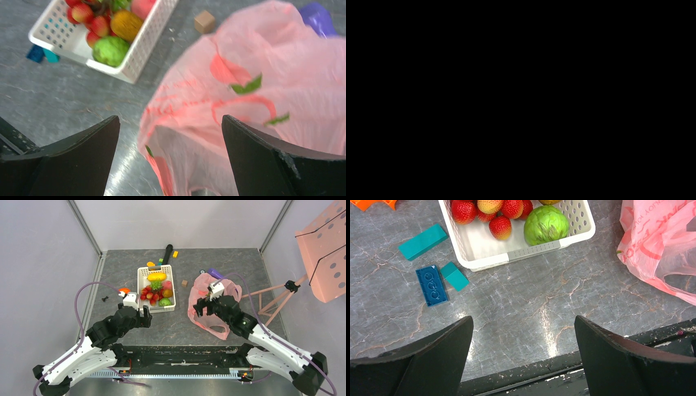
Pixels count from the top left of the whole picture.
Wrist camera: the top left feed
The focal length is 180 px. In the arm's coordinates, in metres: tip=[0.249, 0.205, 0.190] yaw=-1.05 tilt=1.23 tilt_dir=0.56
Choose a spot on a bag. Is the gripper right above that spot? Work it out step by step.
Bag: at (253, 94)
Where the gripper would land: (183, 138)
Gap right in the picture ≈ 0.090 m
Gap up in the picture ≈ 0.039 m
Picture right, in the arm's axes = (cos(yaw), sin(yaw)) = (cos(-1.05), sin(-1.05)) = (0.498, -0.867)
Picture up, in the arm's axes = (-sin(yaw), cos(yaw)) = (0.867, 0.498)
Move = gap right × picture right + gap up × picture up = 0.090 × (0.498, -0.867) + 0.039 × (0.867, 0.498) = (0.079, -0.059) m
Target = tip + move = (0.249, 0.205) + (0.079, -0.059) = (0.328, 0.146) m
Distance to move = √(0.079² + (-0.059)²) = 0.099 m
Lined up (within 0.02 m)? 0.099 ≥ 0.02, so no
